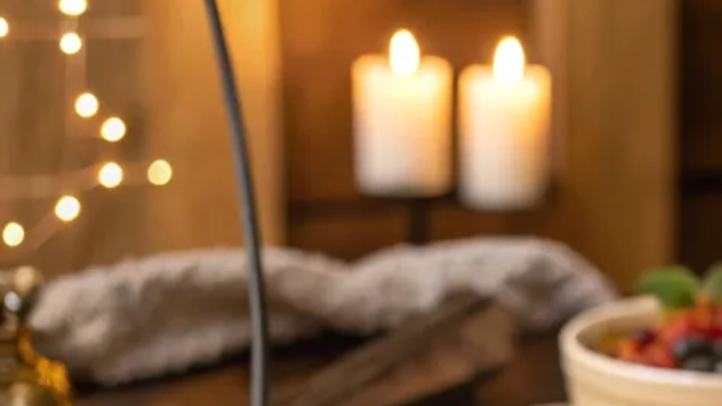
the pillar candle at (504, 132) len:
0.07 meters
